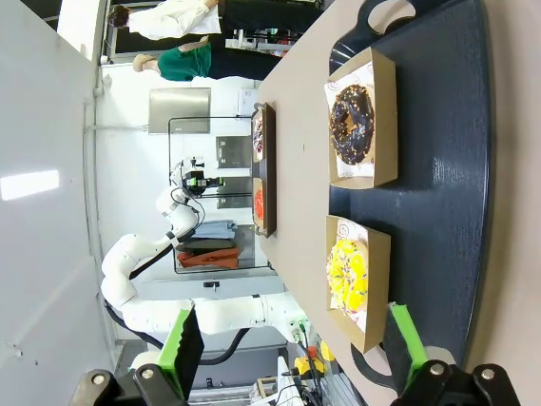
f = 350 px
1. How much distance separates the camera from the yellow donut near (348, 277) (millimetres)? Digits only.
387
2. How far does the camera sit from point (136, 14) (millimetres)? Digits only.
2128
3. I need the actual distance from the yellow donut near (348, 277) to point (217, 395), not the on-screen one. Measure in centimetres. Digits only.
473
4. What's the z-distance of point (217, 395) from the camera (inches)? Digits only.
168
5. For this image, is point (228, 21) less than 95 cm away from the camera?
no
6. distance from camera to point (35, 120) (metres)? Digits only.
2.51
